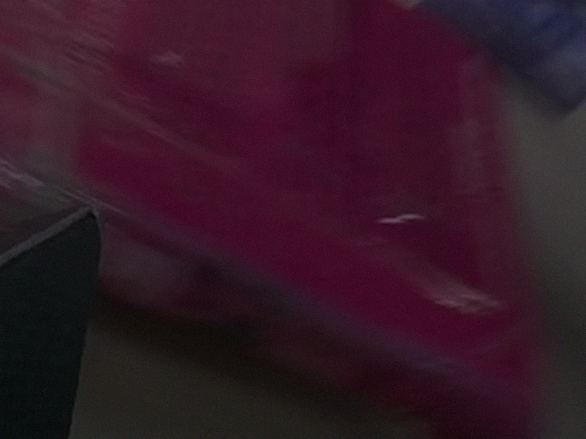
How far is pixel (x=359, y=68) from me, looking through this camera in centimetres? Pixel (x=359, y=68) sits about 25.7 cm away.
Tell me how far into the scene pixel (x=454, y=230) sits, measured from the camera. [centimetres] Pixel (x=454, y=230) sits about 23.1 cm away.
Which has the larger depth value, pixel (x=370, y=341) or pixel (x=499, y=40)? The more distant is pixel (x=499, y=40).
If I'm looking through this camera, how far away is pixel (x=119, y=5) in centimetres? Around 20.6 cm.
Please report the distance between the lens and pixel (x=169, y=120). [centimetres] 19.2 cm or so.
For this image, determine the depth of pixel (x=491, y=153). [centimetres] Pixel (x=491, y=153) sits about 26.8 cm away.
